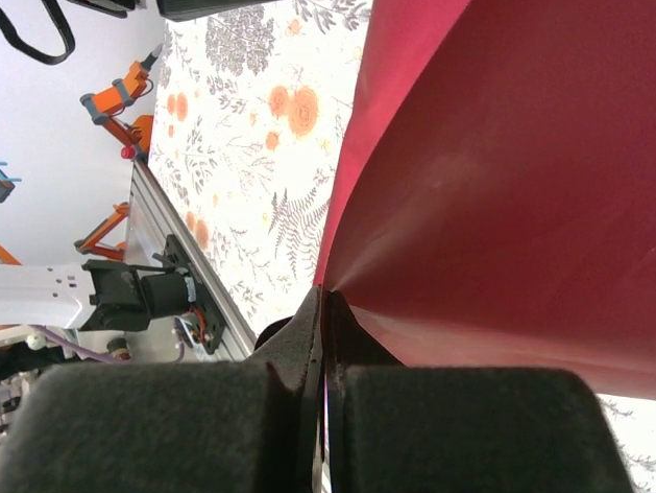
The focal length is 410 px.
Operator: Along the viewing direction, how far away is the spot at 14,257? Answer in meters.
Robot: 0.745m
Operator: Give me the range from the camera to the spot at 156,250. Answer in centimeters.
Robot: 70.6cm
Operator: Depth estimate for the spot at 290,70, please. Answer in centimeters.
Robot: 38.0cm
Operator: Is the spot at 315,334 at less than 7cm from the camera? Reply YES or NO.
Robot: NO
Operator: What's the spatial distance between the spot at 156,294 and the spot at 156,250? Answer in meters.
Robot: 0.182m
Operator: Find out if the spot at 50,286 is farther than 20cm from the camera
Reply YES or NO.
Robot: YES
